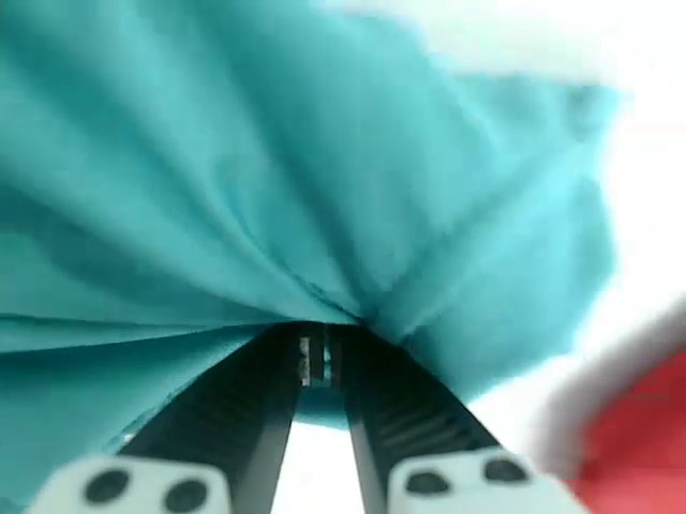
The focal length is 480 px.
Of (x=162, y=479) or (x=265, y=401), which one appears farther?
(x=265, y=401)

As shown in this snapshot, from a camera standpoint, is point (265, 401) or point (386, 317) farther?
point (386, 317)

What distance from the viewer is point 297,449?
5.94 inches

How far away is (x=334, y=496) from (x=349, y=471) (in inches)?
0.52

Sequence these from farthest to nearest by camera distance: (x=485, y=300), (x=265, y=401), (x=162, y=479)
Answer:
(x=485, y=300)
(x=265, y=401)
(x=162, y=479)

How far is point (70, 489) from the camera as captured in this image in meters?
0.069

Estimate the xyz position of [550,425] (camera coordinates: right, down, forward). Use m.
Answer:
(0.059, 0.050, 0.146)

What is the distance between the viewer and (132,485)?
7.0 centimetres

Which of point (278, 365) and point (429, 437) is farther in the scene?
point (278, 365)

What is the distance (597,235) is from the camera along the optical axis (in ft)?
0.372

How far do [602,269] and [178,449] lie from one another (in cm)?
10.1

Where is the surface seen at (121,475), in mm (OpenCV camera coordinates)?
(-35, 33, 73)

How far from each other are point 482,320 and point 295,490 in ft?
0.294

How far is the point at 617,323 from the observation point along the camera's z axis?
0.126m

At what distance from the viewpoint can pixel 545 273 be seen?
116 millimetres

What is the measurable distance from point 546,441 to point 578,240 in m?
0.070

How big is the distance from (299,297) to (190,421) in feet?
0.126

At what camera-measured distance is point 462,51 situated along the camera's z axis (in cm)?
9.9

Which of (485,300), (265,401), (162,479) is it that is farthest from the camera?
(485,300)

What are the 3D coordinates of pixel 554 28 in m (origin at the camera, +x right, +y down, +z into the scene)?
(0.040, -0.046, 0.097)

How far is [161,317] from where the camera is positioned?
120 mm

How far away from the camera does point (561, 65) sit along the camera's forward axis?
0.099 m

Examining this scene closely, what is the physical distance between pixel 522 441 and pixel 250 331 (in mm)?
90
